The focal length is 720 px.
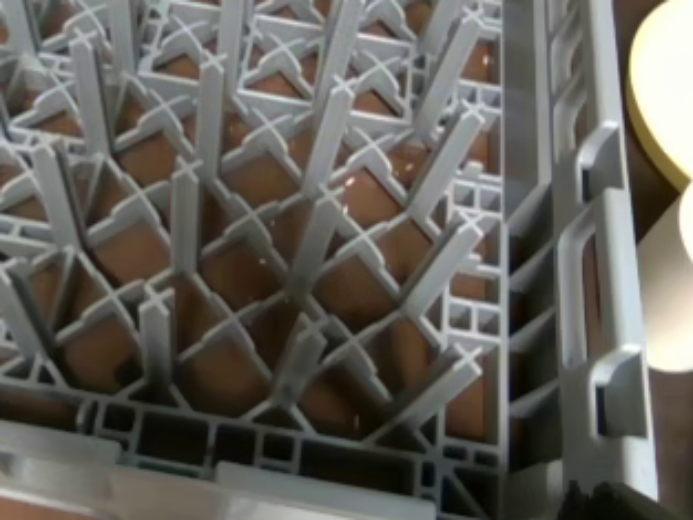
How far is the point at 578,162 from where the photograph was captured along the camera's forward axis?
0.314 metres

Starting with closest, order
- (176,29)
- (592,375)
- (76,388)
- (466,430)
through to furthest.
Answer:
(592,375) < (76,388) < (466,430) < (176,29)

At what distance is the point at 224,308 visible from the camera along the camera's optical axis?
1.028 feet

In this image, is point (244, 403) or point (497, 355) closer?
point (244, 403)

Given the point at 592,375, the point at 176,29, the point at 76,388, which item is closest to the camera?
the point at 592,375

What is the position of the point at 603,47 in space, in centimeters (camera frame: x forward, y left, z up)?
(31.9, -10.6, 8.9)

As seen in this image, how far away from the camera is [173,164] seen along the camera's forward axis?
1.171 ft

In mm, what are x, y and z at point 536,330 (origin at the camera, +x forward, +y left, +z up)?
(315, -78, -30)

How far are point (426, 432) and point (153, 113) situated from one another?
0.202m

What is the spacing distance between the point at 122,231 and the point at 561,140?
0.673 ft

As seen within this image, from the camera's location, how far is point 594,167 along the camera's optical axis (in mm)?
306

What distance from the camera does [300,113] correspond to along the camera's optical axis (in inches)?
14.87

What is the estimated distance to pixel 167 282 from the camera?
320mm

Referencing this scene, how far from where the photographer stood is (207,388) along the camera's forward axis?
0.304m

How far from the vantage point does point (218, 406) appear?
0.302m

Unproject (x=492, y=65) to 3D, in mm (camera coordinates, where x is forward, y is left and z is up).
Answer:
(424, -81, 110)

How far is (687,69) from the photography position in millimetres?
461

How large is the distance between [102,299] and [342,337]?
0.106 metres

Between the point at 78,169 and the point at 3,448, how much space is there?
17.3 cm

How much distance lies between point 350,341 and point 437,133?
0.434 feet

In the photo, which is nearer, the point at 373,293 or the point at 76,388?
the point at 76,388

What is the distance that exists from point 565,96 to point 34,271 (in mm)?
253
